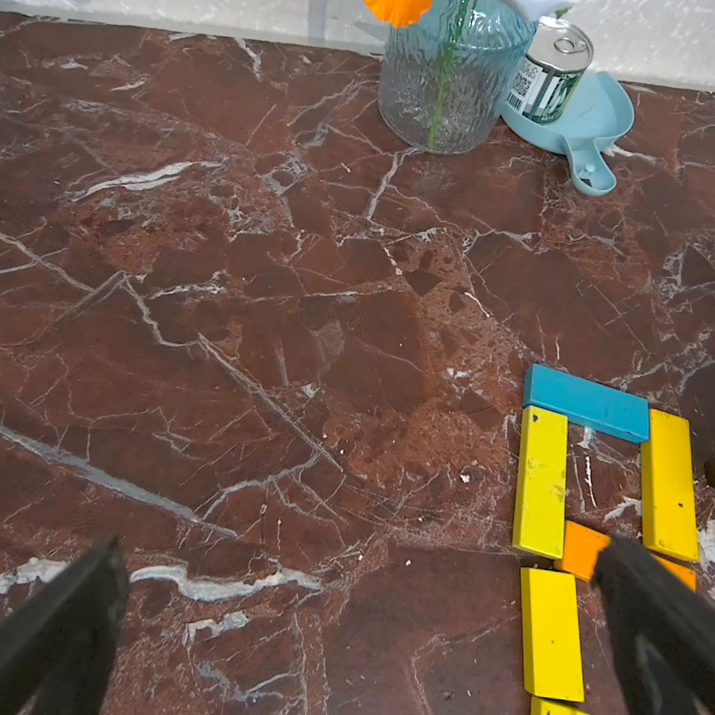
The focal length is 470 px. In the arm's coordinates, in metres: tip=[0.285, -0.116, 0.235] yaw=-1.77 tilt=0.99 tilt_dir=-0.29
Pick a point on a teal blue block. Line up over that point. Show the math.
Teal blue block: at (602, 408)
Spot straight below the gripper: (312, 576)
Error right in the image ≈ 0.207 m
Error up in the image ≈ 0.102 m
Image right, in the arm's axes = (cos(yaw), sin(yaw)) = (cos(-1.77), sin(-1.77)) = (-0.198, -0.980)
Image up, in the arm's axes = (-sin(yaw), cos(yaw)) = (0.980, -0.198)
Move = error right × image right + error up × image up = 0.207 × (-0.198, -0.980) + 0.102 × (0.980, -0.198) = (0.059, -0.223) m
Goal = tip + move = (0.285, -0.116) + (0.059, -0.223) = (0.344, -0.339) m
Distance to move = √(0.059² + (-0.223)²) = 0.231 m
Lined up already (within 0.02 m)? 0.231 ≥ 0.02, so no
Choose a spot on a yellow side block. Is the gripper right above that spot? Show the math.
Yellow side block: at (668, 467)
Spot straight below the gripper: (312, 576)
Error right in the image ≈ 0.247 m
Error up in the image ≈ 0.063 m
Image right, in the arm's axes = (cos(yaw), sin(yaw)) = (cos(-1.77), sin(-1.77)) = (-0.198, -0.980)
Image up, in the arm's axes = (-sin(yaw), cos(yaw)) = (0.980, -0.198)
Move = error right × image right + error up × image up = 0.247 × (-0.198, -0.980) + 0.063 × (0.980, -0.198) = (0.013, -0.255) m
Goal = tip + move = (0.285, -0.116) + (0.013, -0.255) = (0.298, -0.371) m
Distance to move = √(0.013² + (-0.255)²) = 0.255 m
Lined up (within 0.02 m)? 0.255 ≥ 0.02, so no
